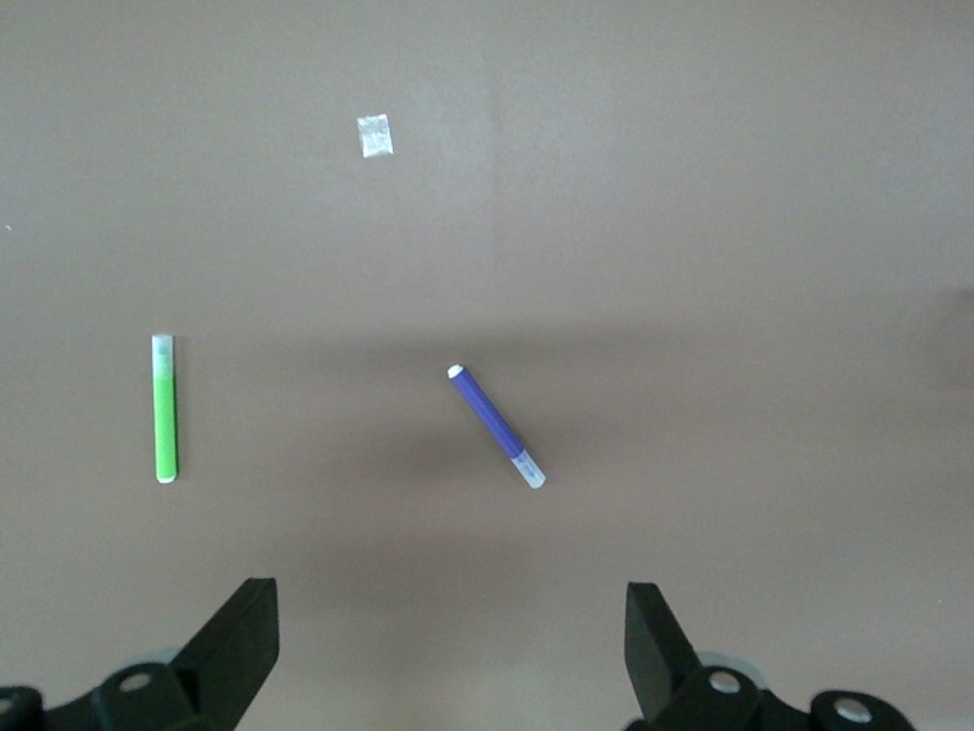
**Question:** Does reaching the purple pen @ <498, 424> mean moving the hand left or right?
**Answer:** right

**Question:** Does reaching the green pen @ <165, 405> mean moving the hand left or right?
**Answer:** left

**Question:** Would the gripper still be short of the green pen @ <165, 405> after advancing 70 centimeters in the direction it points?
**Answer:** no

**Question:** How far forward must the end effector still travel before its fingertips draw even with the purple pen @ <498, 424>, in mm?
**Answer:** 349 millimeters

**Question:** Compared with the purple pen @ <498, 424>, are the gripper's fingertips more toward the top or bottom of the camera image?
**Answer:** bottom

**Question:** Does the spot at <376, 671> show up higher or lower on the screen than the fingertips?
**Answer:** lower

